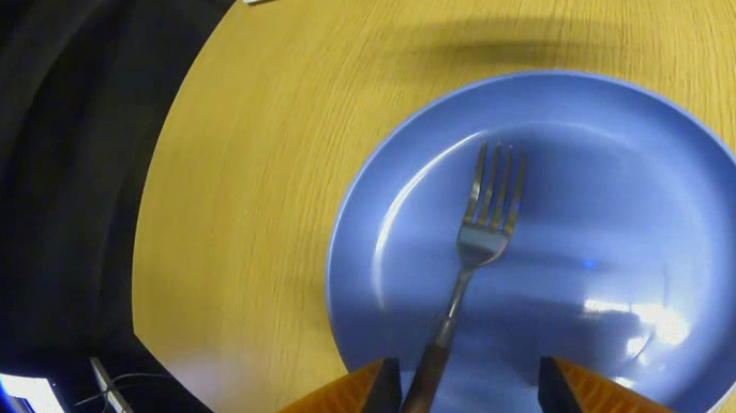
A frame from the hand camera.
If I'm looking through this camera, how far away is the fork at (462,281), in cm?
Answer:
Somewhere near 15.6 cm.
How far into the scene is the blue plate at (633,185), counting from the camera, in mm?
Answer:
Roughly 124 mm from the viewpoint.
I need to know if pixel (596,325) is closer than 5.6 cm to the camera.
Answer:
No.
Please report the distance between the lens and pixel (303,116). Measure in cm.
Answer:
It's roughly 25.6 cm from the lens.
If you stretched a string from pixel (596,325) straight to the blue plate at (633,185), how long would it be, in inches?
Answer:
About 3.0 in apart.
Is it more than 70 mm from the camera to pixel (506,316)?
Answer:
Yes.
